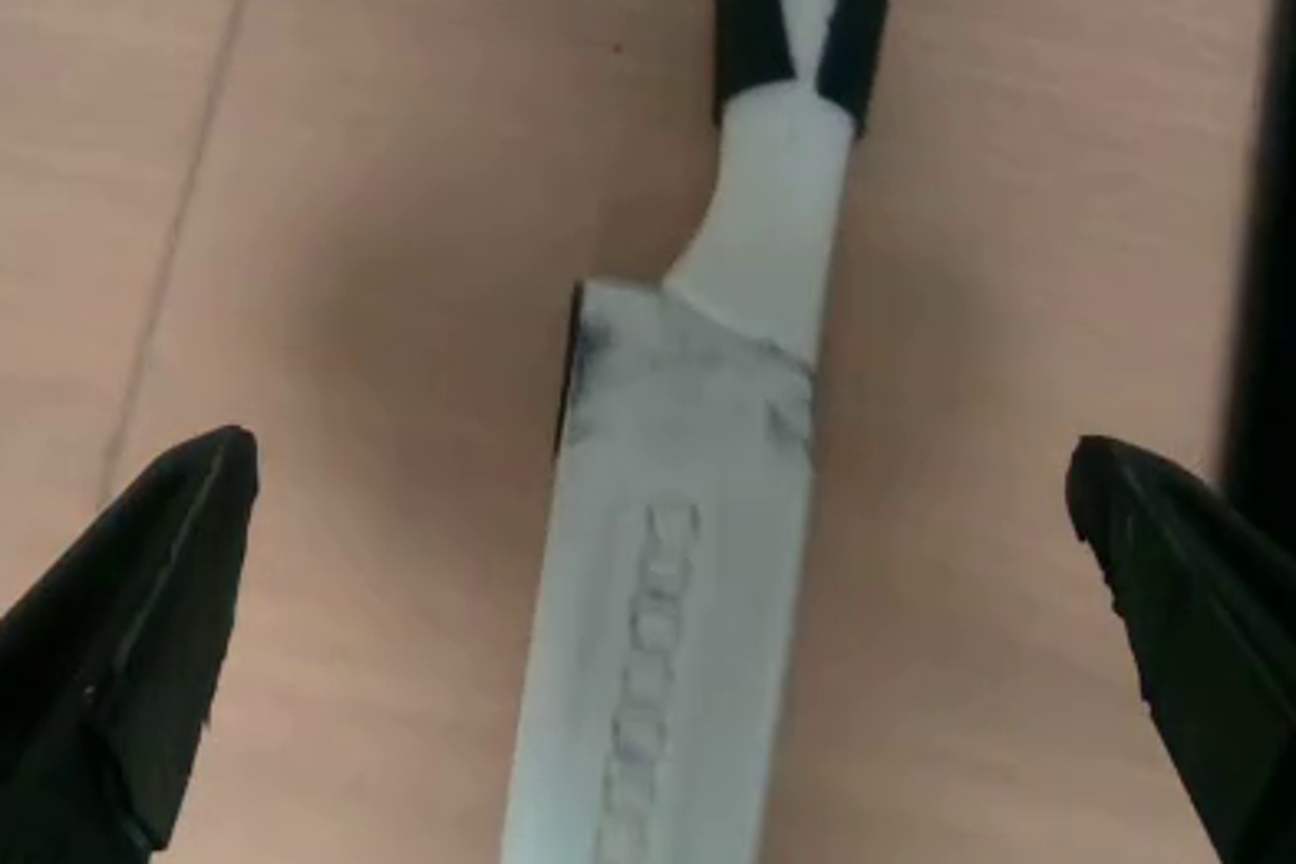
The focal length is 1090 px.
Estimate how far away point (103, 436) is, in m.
0.200
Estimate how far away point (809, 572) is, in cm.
19.8
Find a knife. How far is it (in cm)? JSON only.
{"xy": [664, 657], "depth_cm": 18.1}
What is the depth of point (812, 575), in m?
0.198
